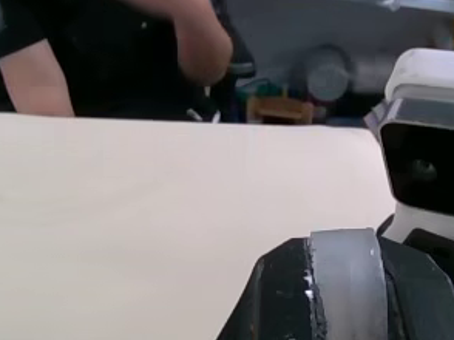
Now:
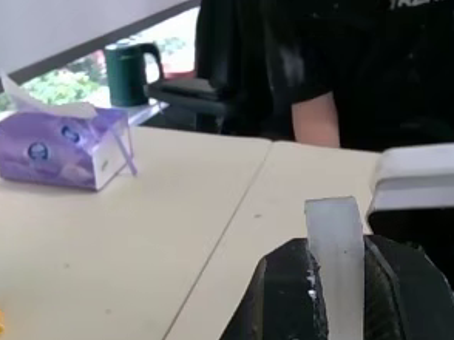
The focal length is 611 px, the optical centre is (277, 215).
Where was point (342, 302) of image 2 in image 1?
moved
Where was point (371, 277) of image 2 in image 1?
on the gripper
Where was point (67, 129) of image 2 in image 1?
out of view
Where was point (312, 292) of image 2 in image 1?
on the gripper
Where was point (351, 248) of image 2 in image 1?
moved
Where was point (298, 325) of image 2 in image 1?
on the gripper
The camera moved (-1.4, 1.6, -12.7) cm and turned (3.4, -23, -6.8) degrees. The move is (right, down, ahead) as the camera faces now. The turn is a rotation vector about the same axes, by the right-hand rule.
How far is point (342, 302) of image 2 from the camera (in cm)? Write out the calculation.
In image 1: it moved, so can't triangulate
Estimated depth ≈ 9.3 cm
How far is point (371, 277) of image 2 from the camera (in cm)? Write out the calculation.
In image 1: it moves with the camera, so can't triangulate
Estimated depth ≈ 8.8 cm
